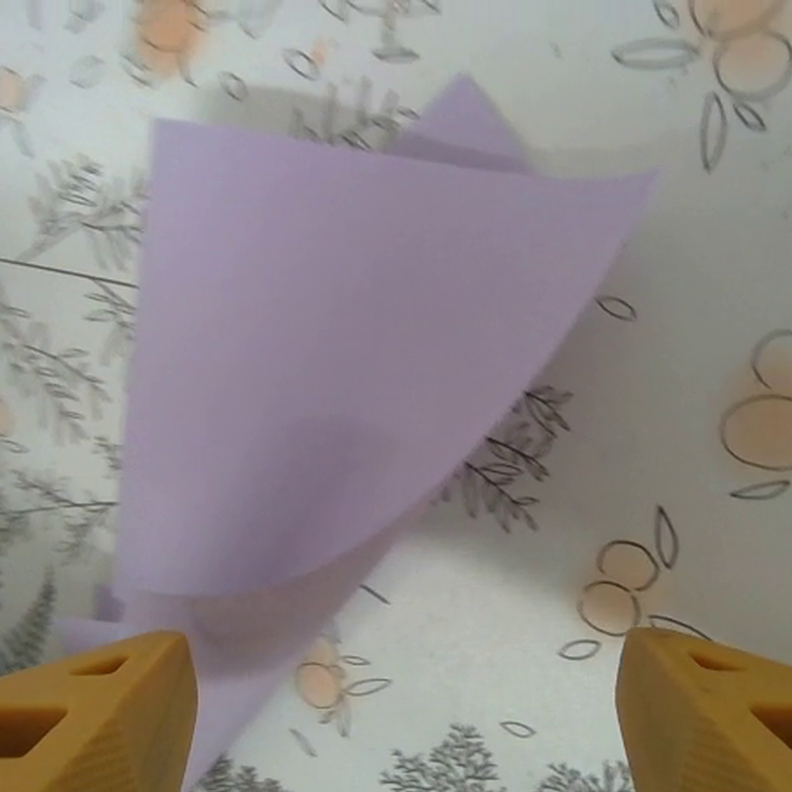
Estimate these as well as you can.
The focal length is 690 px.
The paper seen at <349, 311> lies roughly 0.057 m from the fingertips.
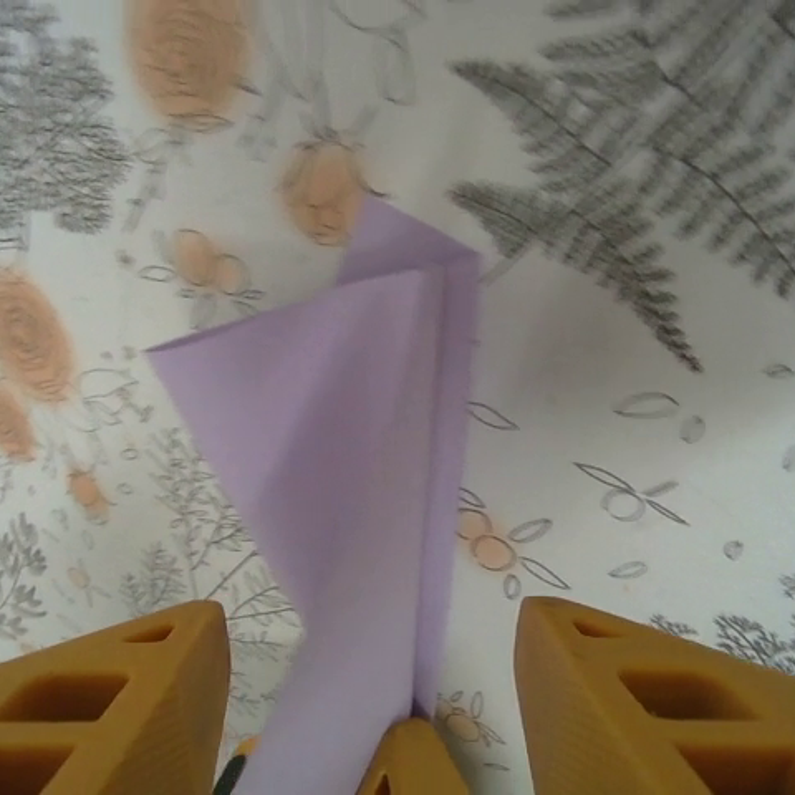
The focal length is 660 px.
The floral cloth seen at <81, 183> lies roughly 0.122 m from the fingertips.
